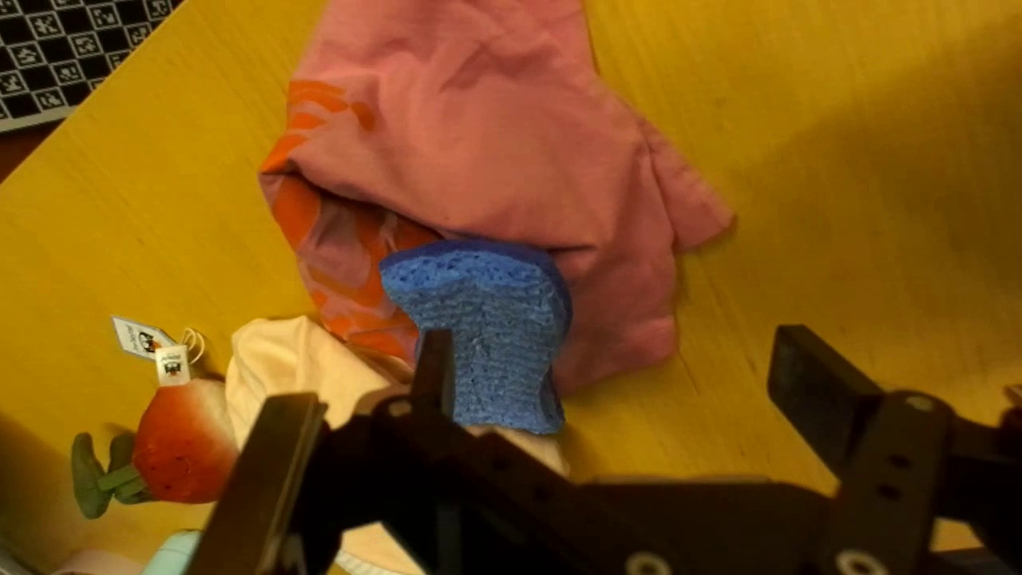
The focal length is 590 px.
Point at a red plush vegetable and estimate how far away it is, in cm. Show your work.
Location: (186, 448)
Opposite edges: (169, 385), (195, 502)
Size in the image = sqrt((195 - 169)^2 + (502 - 385)^2) = 120 px
Real size ≈ 7.7 cm
Distance = focal length * real size / size in the image = 590 * 7.7 / 120 = 37.9 cm
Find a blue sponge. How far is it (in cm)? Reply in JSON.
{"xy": [481, 288], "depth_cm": 21.2}
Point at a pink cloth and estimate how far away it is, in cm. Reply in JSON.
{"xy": [501, 150], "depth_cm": 22.5}
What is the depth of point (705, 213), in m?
0.26
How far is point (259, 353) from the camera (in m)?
0.32
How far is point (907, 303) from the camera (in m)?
0.26
